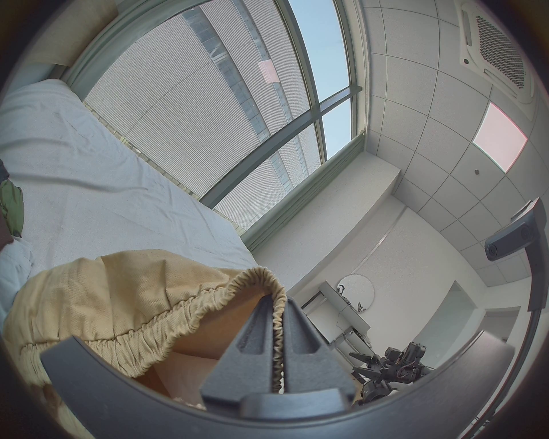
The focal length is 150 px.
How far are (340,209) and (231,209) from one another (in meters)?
1.523

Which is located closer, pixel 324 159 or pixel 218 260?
pixel 218 260

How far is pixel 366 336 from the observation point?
1591mm

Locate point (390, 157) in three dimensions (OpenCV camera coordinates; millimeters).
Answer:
(1946, -1041, 1946)

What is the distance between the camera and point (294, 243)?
207.1cm

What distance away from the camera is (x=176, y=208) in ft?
2.507

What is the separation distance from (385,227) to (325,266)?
1.338 m

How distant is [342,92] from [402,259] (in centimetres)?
279.9

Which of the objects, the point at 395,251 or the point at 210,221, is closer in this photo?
the point at 210,221

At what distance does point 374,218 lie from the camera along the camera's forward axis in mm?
2437

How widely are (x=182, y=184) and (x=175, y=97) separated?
0.718m

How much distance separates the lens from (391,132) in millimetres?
1622

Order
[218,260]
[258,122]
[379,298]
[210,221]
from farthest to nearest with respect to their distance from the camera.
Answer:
[379,298] > [258,122] > [210,221] > [218,260]

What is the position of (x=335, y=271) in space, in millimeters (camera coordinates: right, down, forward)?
(1059, 897, 2344)

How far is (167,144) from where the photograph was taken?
35.44 inches

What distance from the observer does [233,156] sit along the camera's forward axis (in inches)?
53.24

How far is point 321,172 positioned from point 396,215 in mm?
1796

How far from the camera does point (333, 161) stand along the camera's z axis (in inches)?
79.44

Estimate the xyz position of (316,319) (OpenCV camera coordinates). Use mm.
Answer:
(719, 1664, 2118)

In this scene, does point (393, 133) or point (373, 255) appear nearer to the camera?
point (393, 133)

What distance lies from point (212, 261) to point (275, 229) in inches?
57.50

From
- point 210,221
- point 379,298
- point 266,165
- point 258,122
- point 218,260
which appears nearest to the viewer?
point 218,260

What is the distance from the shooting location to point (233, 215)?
5.581 feet
